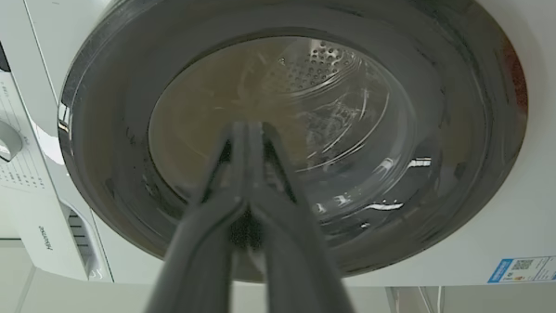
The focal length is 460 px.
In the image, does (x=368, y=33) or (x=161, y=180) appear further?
(x=161, y=180)

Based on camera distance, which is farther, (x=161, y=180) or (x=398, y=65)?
(x=161, y=180)

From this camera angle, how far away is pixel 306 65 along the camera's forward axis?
0.513m

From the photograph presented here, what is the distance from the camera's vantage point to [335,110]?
57.2cm

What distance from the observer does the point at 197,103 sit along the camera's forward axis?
1.709 ft

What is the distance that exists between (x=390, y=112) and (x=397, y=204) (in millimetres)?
126

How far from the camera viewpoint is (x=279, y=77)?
52.7cm

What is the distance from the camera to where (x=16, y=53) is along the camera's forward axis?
0.438m

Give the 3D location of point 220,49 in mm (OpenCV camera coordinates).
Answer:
(-55, -101, 425)

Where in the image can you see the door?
(467,58)

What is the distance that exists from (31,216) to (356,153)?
1.493ft

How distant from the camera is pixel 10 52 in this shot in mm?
437

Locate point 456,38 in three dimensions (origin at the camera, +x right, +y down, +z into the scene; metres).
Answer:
(0.157, -0.105, 0.412)

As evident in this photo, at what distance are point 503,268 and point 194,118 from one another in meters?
0.536

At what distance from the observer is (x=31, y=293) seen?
1257mm

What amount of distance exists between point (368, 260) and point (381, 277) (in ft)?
0.344

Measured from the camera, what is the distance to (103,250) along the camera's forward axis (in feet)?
2.204

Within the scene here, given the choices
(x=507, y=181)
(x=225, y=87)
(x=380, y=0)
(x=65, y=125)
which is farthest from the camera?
(x=507, y=181)
